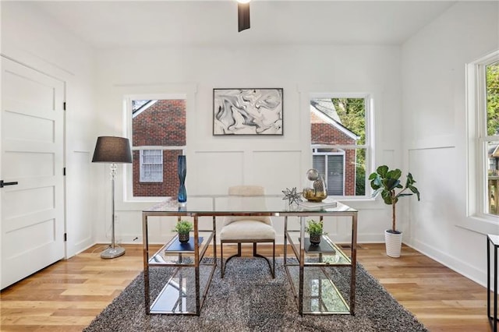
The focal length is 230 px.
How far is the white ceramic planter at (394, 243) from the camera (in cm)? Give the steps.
Edges: (393, 230), (393, 257)
True size ~ 32.7 cm
Size in the image = 257 - 230 = 27 px
Depth = focal length * true size / size in the image = 230 * 32.7 / 27 = 278.6 cm
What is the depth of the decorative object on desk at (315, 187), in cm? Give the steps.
Edges: (314, 168), (314, 202)
True size ~ 27.5 cm
Size in the image = 202 - 168 = 34 px
Depth = focal length * true size / size in the image = 230 * 27.5 / 34 = 186.0 cm
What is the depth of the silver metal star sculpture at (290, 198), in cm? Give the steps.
Edges: (293, 187), (293, 209)
True size ~ 18.9 cm
Size in the image = 209 - 187 = 22 px
Depth = focal length * true size / size in the image = 230 * 18.9 / 22 = 197.6 cm
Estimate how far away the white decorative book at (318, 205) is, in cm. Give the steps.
Edges: (298, 206), (337, 204)
True size ~ 30.4 cm
Size in the image = sqrt((337 - 298)**2 + (206 - 204)**2) = 39 px
Depth = focal length * true size / size in the image = 230 * 30.4 / 39 = 179.3 cm
